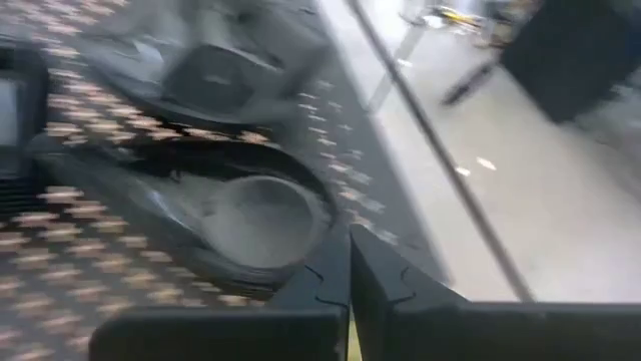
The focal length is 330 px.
**Question:** Estimate the distance that separates the spot at (567, 283) and the spot at (288, 165). Measure in feet. Round it.
**Answer:** 6 ft

**Question:** Compute the depth of the spot at (555, 266) in camera coordinates. Measure in feet. Round it.
**Answer:** 5 ft

**Question:** How do the spot at (288, 165) and the spot at (203, 254) compare, which is closer to the camera?
**Answer:** the spot at (203, 254)

**Question:** how far is the spot at (555, 266) from the spot at (433, 99) in real life
Measure in feet. Round it.
**Answer:** 3 ft

